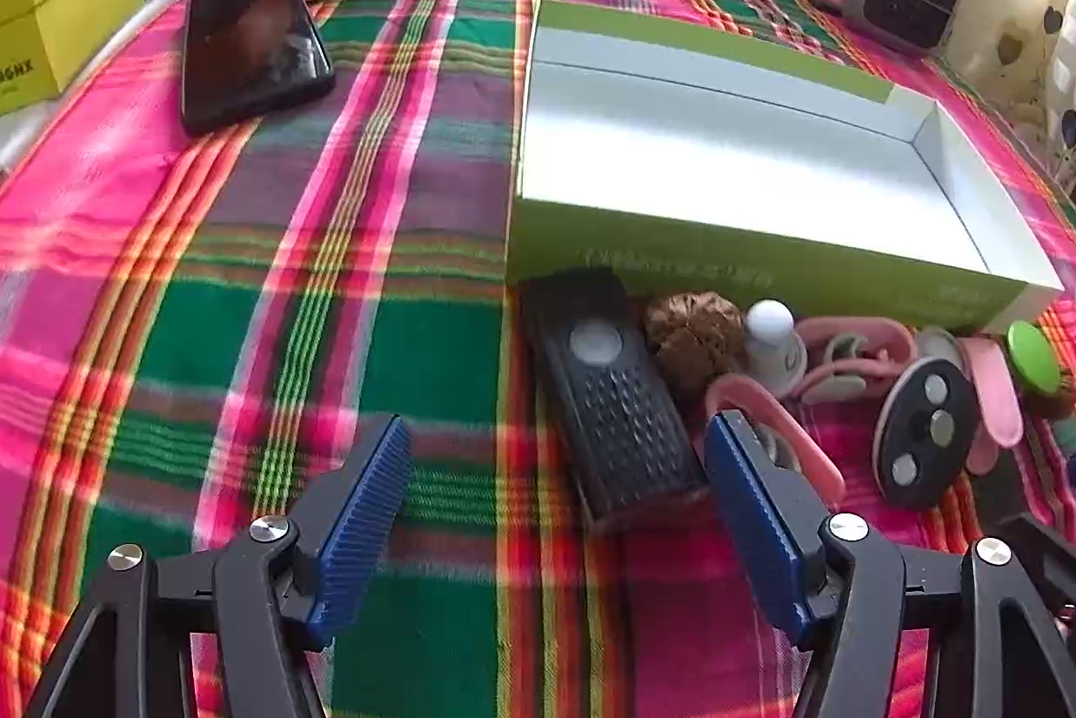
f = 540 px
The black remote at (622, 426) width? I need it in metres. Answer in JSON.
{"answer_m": 0.026}

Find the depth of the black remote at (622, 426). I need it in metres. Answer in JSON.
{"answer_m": 0.114}

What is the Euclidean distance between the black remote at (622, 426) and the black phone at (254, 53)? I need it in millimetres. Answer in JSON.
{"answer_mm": 240}

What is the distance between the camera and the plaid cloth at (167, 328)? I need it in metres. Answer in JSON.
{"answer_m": 0.133}

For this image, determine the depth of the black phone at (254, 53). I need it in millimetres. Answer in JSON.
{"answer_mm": 216}

